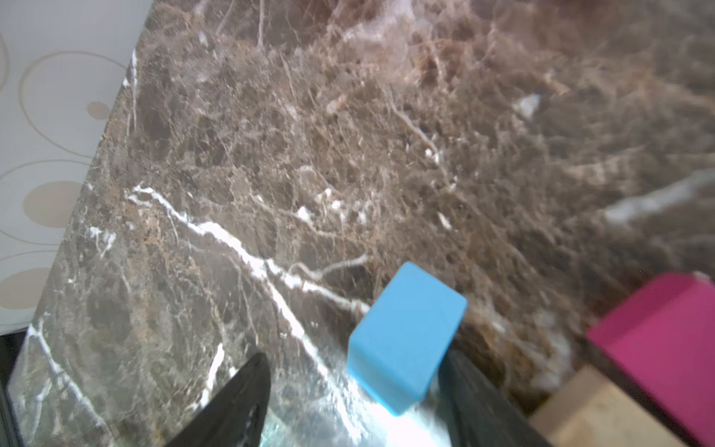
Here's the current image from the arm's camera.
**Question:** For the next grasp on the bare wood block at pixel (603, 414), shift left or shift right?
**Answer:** right

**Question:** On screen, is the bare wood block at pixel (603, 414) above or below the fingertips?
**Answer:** below

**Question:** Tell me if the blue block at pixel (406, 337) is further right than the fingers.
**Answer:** yes

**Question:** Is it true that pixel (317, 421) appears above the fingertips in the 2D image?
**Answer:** no

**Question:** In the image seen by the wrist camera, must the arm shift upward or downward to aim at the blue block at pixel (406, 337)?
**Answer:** up

